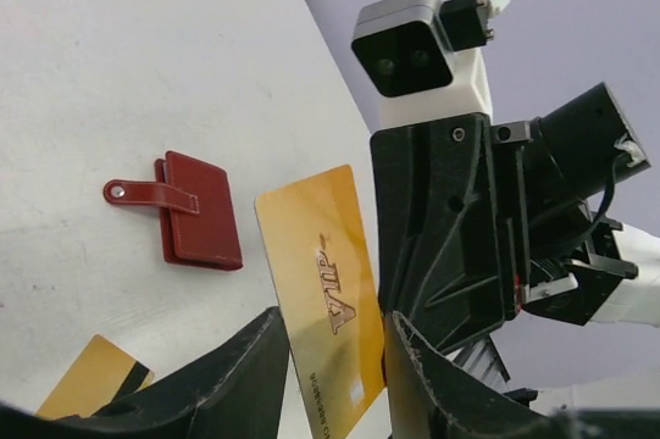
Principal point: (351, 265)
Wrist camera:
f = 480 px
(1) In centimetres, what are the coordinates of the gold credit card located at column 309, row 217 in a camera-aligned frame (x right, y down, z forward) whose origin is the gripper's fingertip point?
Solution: [-0.8, -3.2, -0.2]
